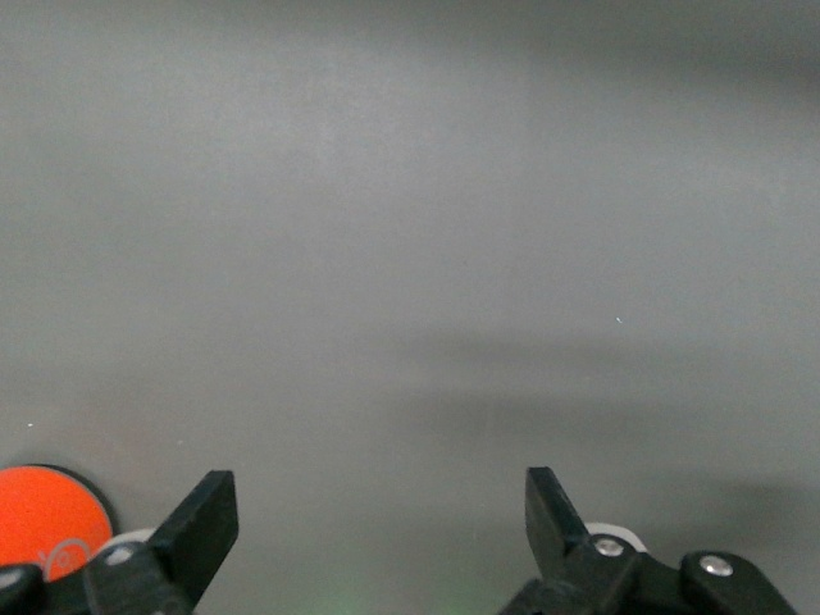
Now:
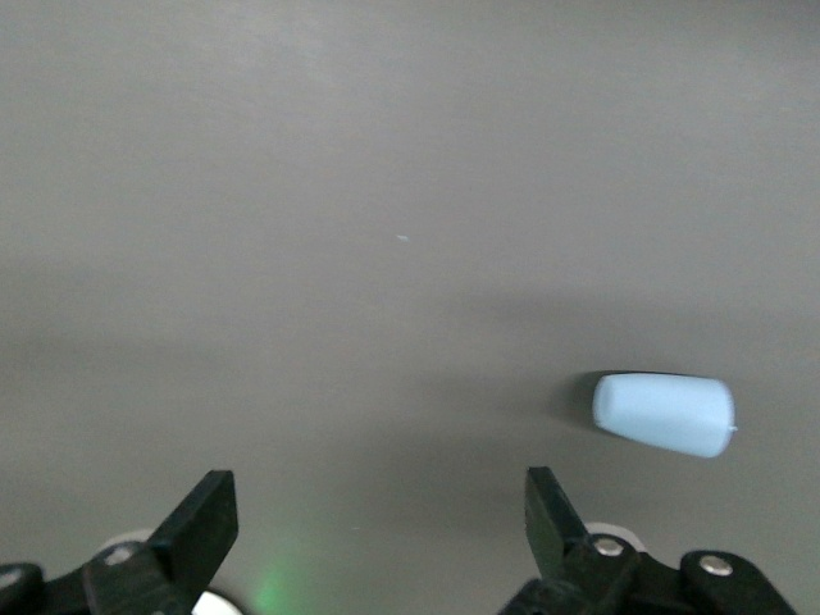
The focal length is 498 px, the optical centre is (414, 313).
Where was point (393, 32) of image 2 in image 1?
[627, 159]
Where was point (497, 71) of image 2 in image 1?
[709, 188]
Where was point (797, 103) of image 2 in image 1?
out of view
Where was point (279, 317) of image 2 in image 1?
[510, 390]
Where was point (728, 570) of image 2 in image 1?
on the gripper
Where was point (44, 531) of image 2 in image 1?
[265, 590]
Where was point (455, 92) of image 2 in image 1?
[674, 205]
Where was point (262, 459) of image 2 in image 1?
[478, 518]
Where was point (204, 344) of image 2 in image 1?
[439, 415]
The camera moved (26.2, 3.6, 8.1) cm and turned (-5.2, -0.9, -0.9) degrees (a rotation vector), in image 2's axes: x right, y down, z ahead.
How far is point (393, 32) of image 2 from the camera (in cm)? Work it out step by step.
In image 1: (627, 159)
Lens distortion: small
Without the rotation = (627, 159) rotated by (5.2, 0.9, 0.9) degrees = (646, 110)
Parallax in x = 646 - 393 = 253 px
Pixels from centre = 646 - 414 = 232 px
Depth = (focal length · move right - pixels from centre · move ahead) / parallax = (498 · 26.2 - 232 · 8.1) / 253 = (13047.6 - 1879.2) / 253 = 11168.4 / 253 = 44.1 cm
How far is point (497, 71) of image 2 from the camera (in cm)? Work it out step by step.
In image 1: (709, 188)
Lens distortion: small
Without the rotation = (709, 188) rotated by (5.2, 0.9, 0.9) degrees = (730, 142)
Parallax in x = 730 - 497 = 233 px
Pixels from centre = 730 - 414 = 316 px
Depth = (focal length · move right - pixels from centre · move ahead) / parallax = (498 · 26.2 - 316 · 8.1) / 233 = (13047.6 - 2559.6) / 233 = 10488 / 233 = 45.0 cm
